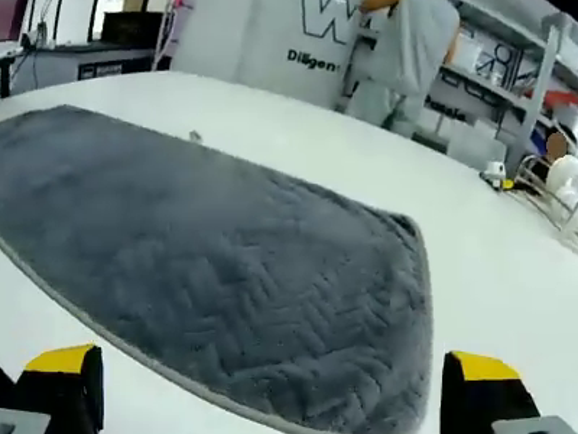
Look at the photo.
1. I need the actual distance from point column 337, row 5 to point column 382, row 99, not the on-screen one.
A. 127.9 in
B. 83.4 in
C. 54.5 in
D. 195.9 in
C. 54.5 in
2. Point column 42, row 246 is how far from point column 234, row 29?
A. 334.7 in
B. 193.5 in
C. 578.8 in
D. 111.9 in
D. 111.9 in
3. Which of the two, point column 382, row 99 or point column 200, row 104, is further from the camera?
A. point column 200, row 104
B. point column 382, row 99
B. point column 382, row 99
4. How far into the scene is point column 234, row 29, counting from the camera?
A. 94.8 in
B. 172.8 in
A. 94.8 in
